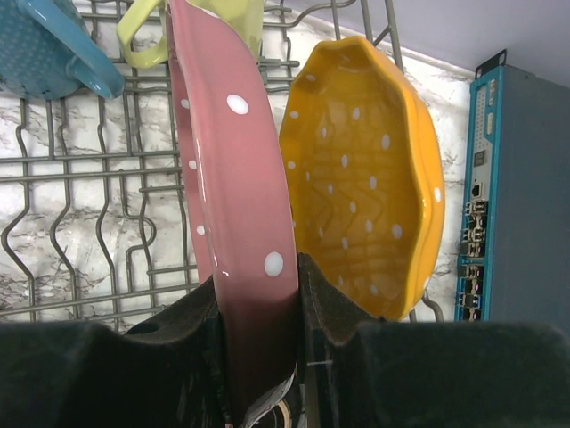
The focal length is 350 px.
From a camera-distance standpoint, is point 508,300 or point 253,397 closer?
point 253,397

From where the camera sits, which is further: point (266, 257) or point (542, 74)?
point (542, 74)

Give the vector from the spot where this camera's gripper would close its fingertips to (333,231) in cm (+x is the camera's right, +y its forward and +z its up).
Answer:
(4.0, 11.0, 0.9)

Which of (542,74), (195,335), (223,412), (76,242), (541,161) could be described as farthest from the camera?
(542,74)

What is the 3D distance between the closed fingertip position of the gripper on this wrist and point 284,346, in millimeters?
49

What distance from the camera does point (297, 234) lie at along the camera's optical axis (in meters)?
0.32

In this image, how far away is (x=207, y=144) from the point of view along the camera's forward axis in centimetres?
9.1

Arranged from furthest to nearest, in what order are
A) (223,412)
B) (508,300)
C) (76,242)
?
(508,300), (76,242), (223,412)

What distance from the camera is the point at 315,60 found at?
0.767 feet

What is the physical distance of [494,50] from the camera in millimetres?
378

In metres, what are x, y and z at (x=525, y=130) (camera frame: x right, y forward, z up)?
(0.253, 0.366, 0.091)

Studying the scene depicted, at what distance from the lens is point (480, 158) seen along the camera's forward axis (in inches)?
14.87

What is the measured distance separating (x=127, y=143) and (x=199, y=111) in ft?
0.77

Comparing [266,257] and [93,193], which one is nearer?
[266,257]

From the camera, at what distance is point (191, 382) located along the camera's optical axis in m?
0.06

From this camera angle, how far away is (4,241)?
235 mm

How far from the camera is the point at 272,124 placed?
10.3 cm

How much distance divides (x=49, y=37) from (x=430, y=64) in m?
0.37

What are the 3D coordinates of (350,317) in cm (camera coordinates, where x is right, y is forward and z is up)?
(1.5, 8.1, -2.3)

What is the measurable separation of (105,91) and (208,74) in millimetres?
212

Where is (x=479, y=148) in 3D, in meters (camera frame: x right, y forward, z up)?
(0.211, 0.381, 0.075)

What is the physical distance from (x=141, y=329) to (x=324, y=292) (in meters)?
0.05

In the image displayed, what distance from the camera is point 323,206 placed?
0.27 meters

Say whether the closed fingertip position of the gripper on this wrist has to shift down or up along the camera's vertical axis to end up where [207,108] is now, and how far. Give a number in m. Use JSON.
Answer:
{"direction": "up", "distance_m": 0.048}

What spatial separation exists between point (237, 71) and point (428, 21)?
1.092 feet

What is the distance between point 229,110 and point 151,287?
9.29 inches

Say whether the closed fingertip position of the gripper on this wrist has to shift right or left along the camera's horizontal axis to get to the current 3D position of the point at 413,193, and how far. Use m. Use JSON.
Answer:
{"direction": "right", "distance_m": 0.062}
